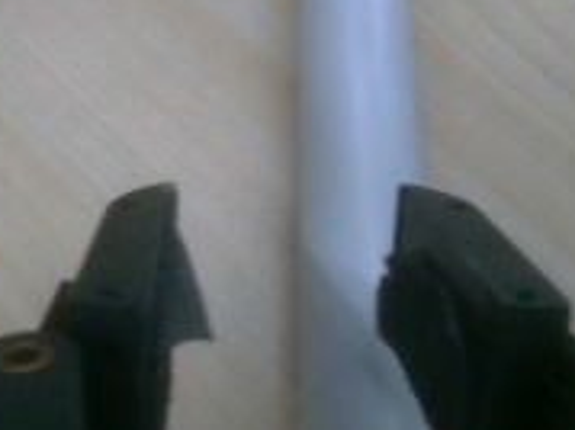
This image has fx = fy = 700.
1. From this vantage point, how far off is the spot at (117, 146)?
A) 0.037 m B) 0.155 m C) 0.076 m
B) 0.155 m
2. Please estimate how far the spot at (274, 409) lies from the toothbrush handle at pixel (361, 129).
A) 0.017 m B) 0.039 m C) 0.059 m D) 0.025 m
C) 0.059 m
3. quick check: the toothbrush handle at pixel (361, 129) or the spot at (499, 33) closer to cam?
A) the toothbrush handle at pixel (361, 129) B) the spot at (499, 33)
A) the toothbrush handle at pixel (361, 129)
